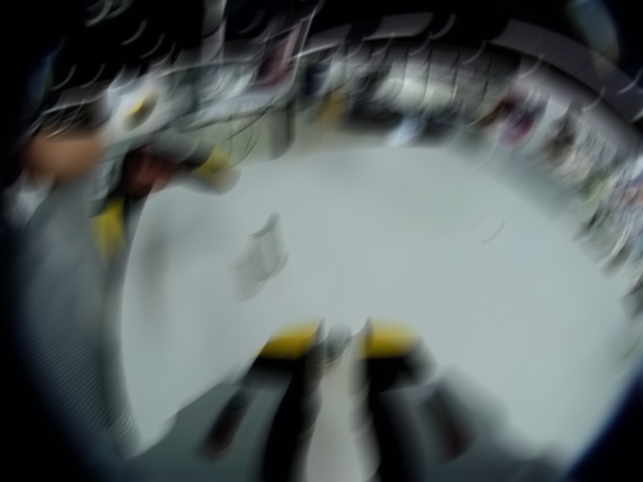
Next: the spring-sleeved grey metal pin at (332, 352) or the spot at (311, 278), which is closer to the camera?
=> the spring-sleeved grey metal pin at (332, 352)
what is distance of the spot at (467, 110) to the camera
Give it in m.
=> 3.29 meters
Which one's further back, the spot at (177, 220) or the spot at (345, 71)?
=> the spot at (345, 71)
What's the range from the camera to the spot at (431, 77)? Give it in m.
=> 3.79 meters
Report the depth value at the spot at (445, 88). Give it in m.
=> 3.71 meters
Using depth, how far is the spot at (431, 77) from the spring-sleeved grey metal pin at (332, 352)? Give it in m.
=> 6.08 meters
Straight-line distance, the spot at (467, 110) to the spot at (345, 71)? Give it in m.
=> 3.25 meters
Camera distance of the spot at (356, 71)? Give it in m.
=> 4.41 meters
